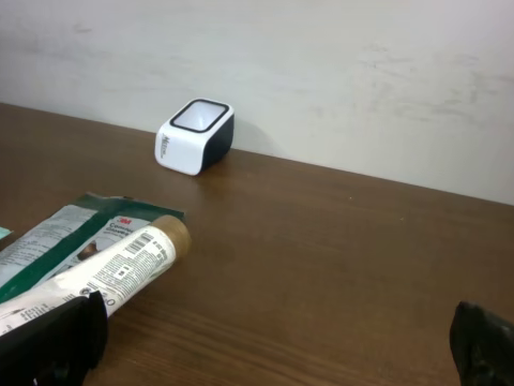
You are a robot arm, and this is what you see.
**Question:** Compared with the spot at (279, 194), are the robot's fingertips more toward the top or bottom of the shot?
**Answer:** bottom

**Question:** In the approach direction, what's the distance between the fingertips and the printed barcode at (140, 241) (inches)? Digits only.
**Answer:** 7.3

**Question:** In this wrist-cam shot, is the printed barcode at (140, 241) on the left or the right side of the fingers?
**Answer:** left

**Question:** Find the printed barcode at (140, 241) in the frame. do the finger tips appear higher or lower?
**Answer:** lower

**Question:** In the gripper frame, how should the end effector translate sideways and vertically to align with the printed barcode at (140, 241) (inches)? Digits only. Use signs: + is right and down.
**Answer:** -4.5, 3.7

